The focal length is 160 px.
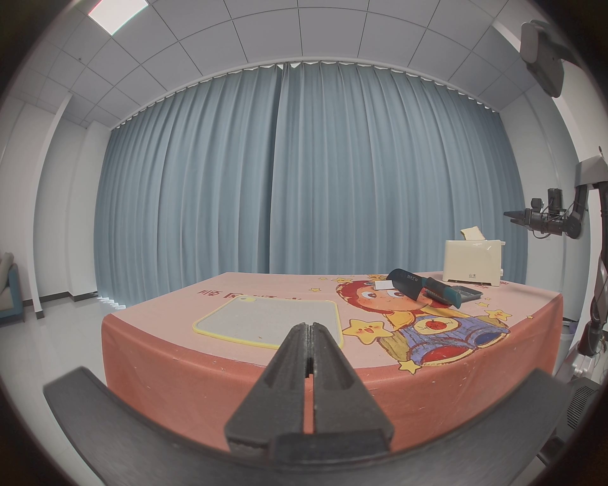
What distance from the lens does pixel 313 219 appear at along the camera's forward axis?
4.064 ft

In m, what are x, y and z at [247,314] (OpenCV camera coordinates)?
(-0.111, 0.142, 0.304)

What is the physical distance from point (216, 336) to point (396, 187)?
1.417 metres

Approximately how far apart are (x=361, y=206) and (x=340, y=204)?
16.0 centimetres

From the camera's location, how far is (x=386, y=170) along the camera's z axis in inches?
46.55

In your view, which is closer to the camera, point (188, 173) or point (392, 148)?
point (392, 148)

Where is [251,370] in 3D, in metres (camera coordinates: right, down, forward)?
(-0.060, 0.147, 0.157)

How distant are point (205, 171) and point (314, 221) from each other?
1.041 meters

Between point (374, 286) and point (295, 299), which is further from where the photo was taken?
point (374, 286)

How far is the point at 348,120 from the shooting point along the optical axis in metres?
1.179

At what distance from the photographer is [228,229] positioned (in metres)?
1.255

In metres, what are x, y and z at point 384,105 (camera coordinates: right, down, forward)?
(0.755, -1.285, 1.153)

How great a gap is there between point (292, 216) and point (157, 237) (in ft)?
4.477

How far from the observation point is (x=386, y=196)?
119.1 centimetres

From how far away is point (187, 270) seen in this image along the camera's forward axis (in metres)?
1.301

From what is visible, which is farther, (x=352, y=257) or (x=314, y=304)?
(x=352, y=257)

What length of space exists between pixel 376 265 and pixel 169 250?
1816 mm

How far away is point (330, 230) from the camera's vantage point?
1205 mm

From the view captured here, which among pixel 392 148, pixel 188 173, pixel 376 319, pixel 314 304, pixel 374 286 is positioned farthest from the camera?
pixel 188 173

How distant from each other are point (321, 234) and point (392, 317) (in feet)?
3.158

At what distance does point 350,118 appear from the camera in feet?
3.902

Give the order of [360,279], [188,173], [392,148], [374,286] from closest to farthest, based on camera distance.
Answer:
[374,286]
[360,279]
[392,148]
[188,173]

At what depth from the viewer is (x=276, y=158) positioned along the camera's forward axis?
1.183m
